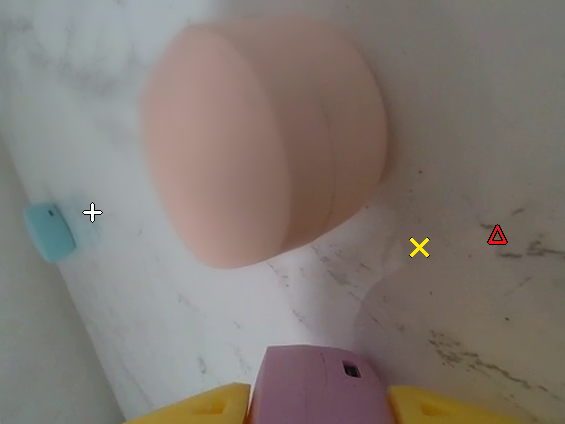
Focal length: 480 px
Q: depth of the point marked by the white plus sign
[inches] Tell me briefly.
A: The point marked by the white plus sign sits about 12.4 inches away.
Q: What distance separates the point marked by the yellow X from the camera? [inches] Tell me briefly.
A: It's 3.3 inches away.
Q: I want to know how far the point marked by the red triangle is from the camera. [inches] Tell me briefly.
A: Roughly 2.7 inches from the viewpoint.
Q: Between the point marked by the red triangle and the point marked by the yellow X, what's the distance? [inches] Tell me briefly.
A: About 0.7 inches, straight-line.
